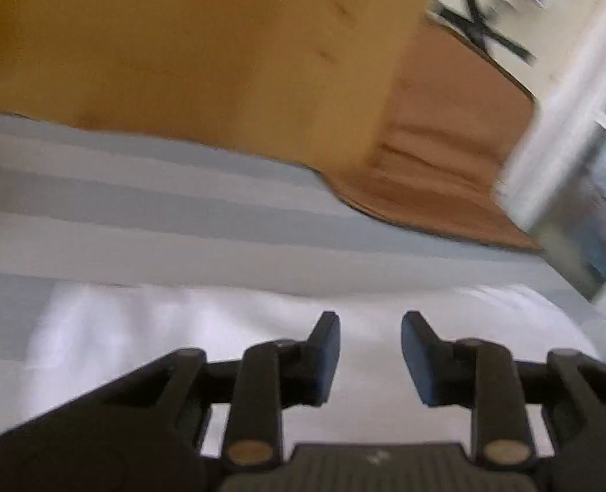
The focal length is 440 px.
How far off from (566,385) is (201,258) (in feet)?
0.901

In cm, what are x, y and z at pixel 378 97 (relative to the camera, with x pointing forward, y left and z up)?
(53.1, -9.4, 19.0)

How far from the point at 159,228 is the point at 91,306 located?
10.2cm

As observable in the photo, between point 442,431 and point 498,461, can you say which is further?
point 442,431

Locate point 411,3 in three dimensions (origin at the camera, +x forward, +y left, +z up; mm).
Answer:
(461, -124, 297)

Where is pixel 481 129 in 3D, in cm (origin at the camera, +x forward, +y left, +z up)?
(63.7, -28.3, 18.7)

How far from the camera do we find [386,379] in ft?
0.928

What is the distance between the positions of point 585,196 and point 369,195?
1.462 feet

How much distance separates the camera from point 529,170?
0.733 meters

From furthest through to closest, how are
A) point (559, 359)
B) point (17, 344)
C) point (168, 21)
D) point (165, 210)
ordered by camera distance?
point (168, 21)
point (165, 210)
point (17, 344)
point (559, 359)

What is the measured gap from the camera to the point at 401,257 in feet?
1.422

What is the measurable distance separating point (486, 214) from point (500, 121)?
162mm

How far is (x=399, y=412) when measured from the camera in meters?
0.261

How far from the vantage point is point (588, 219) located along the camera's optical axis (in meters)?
0.656

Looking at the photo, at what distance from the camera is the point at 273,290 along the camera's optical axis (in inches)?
12.51

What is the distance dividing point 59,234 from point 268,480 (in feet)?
0.897

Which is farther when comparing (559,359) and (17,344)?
(17,344)

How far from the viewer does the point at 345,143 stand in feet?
1.812

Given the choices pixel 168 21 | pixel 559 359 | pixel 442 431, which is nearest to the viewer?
pixel 559 359

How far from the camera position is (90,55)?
1.235 ft

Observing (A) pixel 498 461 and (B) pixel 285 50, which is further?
(B) pixel 285 50

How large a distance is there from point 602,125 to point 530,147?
0.147 metres

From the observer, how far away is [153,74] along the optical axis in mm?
418
